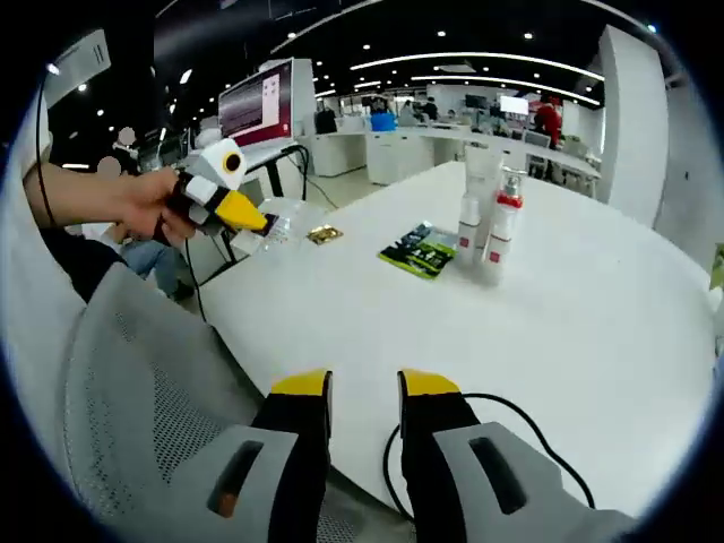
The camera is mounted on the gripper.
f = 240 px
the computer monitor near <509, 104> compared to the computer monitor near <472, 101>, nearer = the computer monitor near <509, 104>
